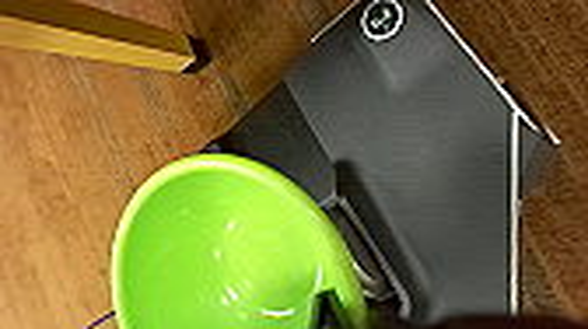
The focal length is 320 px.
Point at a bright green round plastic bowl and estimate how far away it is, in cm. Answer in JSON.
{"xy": [229, 250], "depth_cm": 16.5}
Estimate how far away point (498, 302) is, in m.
0.36
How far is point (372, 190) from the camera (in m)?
0.43
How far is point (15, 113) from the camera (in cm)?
161.0
